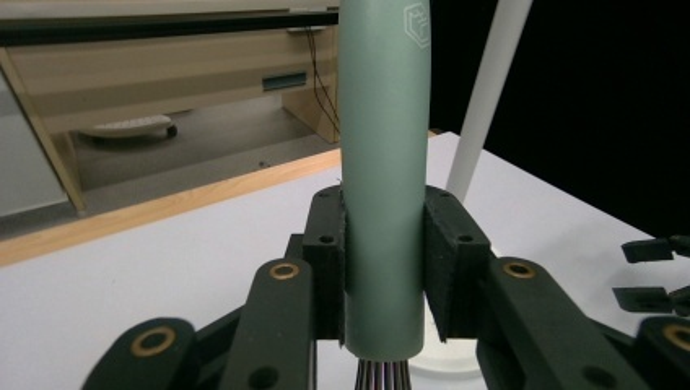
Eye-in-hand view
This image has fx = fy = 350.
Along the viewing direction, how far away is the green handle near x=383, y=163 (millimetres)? 86 mm
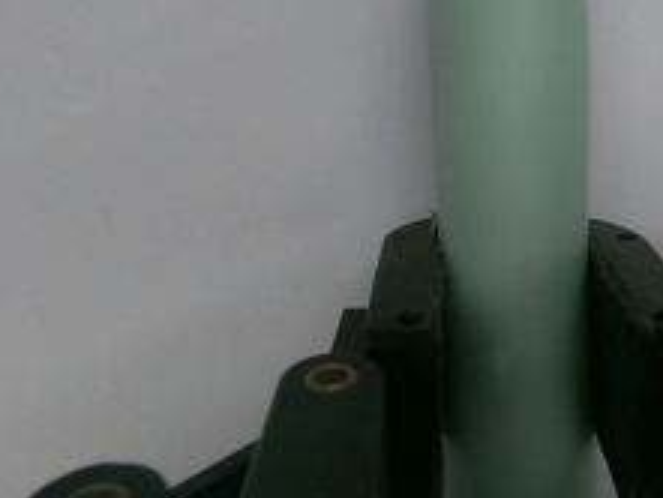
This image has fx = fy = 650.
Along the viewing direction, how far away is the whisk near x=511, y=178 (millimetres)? 82 mm
